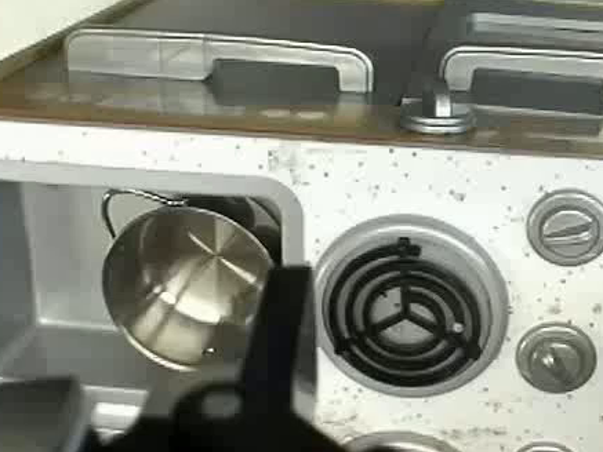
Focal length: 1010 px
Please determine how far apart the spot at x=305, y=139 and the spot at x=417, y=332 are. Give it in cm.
~15.1cm

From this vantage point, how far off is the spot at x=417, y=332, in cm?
~68.0cm

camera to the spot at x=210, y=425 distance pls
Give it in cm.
~11.3cm

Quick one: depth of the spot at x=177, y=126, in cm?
~67.8cm

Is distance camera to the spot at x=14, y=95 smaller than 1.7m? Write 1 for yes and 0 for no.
1

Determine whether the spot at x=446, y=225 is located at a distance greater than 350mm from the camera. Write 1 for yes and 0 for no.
1

